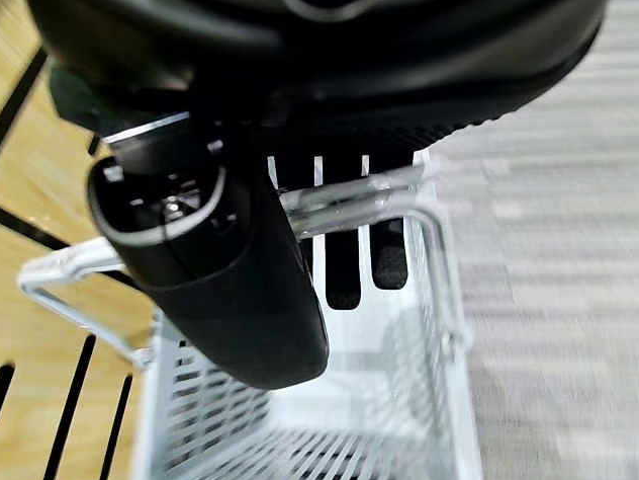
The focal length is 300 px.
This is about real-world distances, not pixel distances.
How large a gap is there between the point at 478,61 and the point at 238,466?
0.373 m

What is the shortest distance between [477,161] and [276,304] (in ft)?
2.608

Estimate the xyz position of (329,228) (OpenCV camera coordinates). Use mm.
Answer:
(3, -4, 97)

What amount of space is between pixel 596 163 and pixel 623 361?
420mm

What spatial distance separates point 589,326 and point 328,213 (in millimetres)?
681

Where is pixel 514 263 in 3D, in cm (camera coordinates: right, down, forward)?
(39.1, 4.8, 61.3)

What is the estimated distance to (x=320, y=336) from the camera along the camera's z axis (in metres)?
0.090

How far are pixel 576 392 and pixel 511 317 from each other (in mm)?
150

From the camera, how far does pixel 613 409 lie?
0.486 meters

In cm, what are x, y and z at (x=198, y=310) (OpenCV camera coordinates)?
(-2.6, 1.5, 6.4)

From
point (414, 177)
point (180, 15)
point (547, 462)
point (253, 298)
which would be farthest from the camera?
point (547, 462)

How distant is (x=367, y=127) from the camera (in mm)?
62

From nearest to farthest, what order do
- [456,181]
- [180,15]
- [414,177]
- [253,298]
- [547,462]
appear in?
[180,15], [253,298], [414,177], [547,462], [456,181]

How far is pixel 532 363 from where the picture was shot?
0.536 meters

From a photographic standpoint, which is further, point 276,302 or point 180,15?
point 276,302

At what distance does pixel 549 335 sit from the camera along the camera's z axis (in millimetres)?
549

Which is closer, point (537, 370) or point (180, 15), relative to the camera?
point (180, 15)

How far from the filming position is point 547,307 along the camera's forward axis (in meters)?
0.569

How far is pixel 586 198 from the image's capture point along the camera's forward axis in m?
0.645

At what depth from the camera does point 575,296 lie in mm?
569

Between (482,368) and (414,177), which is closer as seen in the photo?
(414,177)

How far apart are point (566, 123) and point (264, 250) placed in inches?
37.42

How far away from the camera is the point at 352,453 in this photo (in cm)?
34.2
